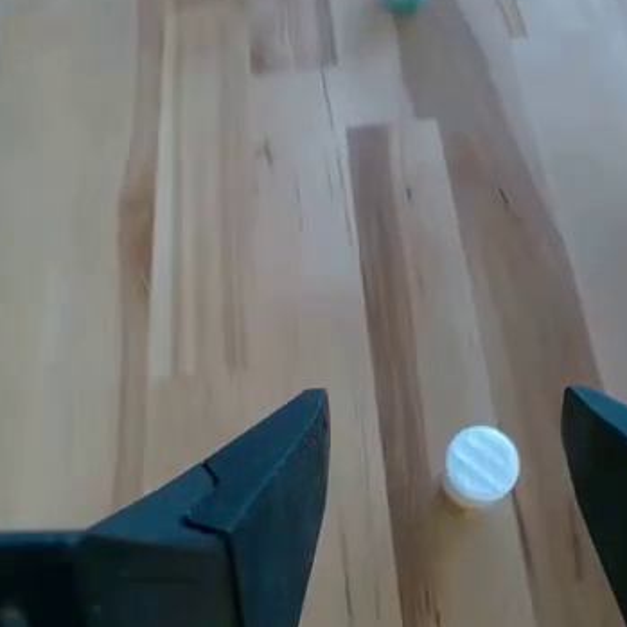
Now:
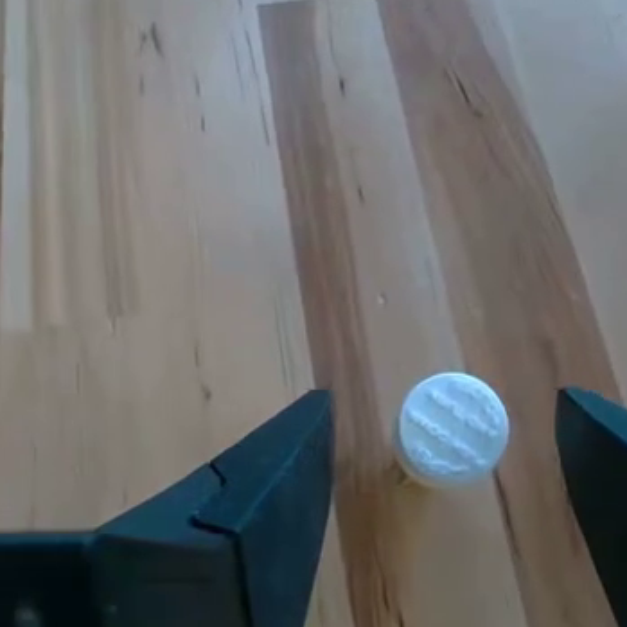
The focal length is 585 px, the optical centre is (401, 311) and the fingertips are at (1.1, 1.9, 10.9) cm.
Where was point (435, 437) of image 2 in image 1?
[471, 471]
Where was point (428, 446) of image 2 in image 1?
[465, 476]
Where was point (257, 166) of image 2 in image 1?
[342, 259]
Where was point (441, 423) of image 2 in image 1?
[474, 460]
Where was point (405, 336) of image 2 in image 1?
[450, 396]
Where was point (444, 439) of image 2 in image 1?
[477, 472]
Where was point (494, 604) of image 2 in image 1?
[512, 608]
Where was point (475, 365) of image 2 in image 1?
[505, 422]
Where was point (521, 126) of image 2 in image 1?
[551, 229]
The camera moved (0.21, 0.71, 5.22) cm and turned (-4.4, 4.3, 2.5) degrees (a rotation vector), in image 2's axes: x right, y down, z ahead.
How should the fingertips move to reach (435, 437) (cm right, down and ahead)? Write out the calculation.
Match in image 1: (471, 471)
Lens distortion: small
Without the rotation = (471, 471) rotated by (4.4, -4.3, -2.5) degrees = (432, 421)
Shift in y = 421 - 437 = -16 px
Pixels from centre = 421 - 311 = 110 px
Depth = (focal length * move down - pixels from centre * move ahead) / shift = (585 * 0.71 - 110 * 5.22) / (-16) = (415.35 - 574.2) / (-16) = -158.85 / (-16) = 9.9 cm
Right of the camera = (x - centre x) * depth / focal length = (435 - 401) * 9.9 / 585 = 0.6 cm
Down from the camera = (y - centre y) * depth / focal length = (437 - 311) * 9.9 / 585 = 2.1 cm
Offset = (right, down, depth) - fingertips = (0.6, 2.1, 9.9) - (1.1, 1.9, 10.9) = (-0.5, 0.2, -1.0) cm
If I closed now, would that point be between the fingertips? yes
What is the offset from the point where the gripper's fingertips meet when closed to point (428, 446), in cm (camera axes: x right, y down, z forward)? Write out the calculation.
Match in image 1: (465, 476)
Lens distortion: small
Without the rotation = (465, 476) rotated by (4.4, -4.3, -2.5) degrees = (426, 426)
Shift in y = 426 - 446 = -20 px
Pixels from centre = 426 - 311 = 115 px
Depth = (focal length * move down - pixels from centre * move ahead) / shift = (585 * 0.71 - 115 * 5.22) / (-20) = (415.35 - 600.3) / (-20) = -184.95 / (-20) = 9.2 cm
Right of the camera = (x - centre x) * depth / focal length = (428 - 401) * 9.2 / 585 = 0.4 cm
Down from the camera = (y - centre y) * depth / focal length = (446 - 311) * 9.2 / 585 = 2.1 cm
Offset = (right, down, depth) - fingertips = (0.4, 2.1, 9.2) - (1.1, 1.9, 10.9) = (-0.7, 0.2, -1.7) cm
If I closed now, would that point be between the fingertips? yes
